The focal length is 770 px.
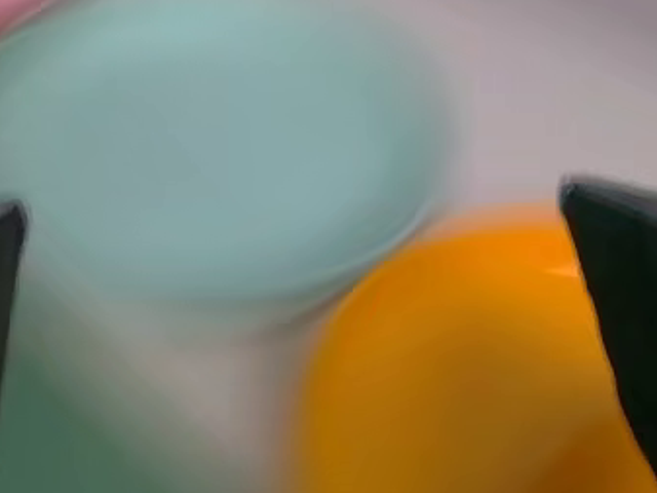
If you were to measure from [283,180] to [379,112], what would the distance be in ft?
0.186

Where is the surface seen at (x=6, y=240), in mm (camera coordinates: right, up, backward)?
(-39, 1, -89)

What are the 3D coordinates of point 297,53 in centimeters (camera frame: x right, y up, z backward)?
(-1.4, 9.0, -35.4)

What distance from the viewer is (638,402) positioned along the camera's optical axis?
92 millimetres

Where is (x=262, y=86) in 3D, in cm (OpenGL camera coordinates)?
(-3.0, 7.2, -34.1)

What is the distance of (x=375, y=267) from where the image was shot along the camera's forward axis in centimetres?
27.4

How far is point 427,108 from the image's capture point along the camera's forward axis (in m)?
0.348

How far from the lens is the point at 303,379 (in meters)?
0.249

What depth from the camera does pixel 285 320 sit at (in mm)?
264

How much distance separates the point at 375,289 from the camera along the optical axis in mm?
266

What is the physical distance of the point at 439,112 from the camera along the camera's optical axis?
34.6 cm

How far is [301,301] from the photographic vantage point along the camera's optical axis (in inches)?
10.56

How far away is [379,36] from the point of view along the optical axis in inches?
15.11
